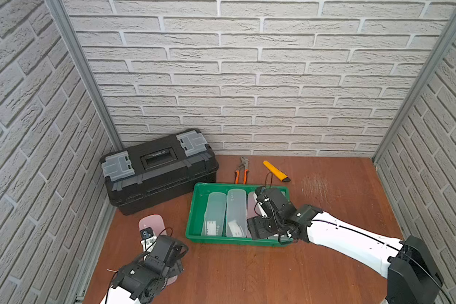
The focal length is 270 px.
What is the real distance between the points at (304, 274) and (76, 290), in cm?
77.5
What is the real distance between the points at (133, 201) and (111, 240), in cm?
17.2
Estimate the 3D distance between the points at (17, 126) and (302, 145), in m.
1.020
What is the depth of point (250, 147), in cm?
123.5
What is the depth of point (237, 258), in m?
0.930
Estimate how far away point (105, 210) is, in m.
1.105
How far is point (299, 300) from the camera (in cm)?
84.1
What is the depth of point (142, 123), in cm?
113.8
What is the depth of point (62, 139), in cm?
83.1
